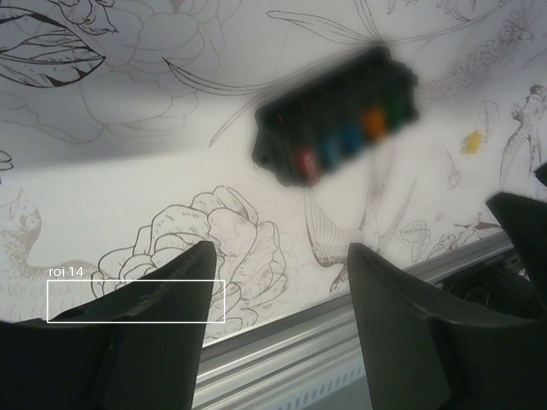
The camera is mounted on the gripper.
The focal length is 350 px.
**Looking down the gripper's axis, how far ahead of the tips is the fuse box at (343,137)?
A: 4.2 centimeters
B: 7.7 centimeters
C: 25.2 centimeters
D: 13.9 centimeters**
B

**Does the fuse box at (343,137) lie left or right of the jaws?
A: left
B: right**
B

